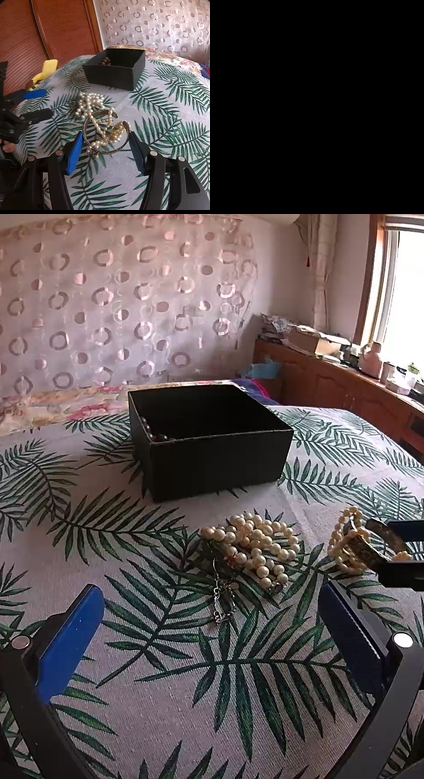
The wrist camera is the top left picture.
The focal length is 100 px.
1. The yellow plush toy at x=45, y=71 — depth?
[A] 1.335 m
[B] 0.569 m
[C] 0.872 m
B
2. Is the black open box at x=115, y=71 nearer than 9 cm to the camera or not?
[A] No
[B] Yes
A
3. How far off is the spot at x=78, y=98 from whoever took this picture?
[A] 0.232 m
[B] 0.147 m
A
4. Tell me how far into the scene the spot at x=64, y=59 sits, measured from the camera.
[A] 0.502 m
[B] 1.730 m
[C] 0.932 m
C
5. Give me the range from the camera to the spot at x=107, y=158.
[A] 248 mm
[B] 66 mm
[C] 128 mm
C
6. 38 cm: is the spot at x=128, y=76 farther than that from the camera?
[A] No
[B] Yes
A
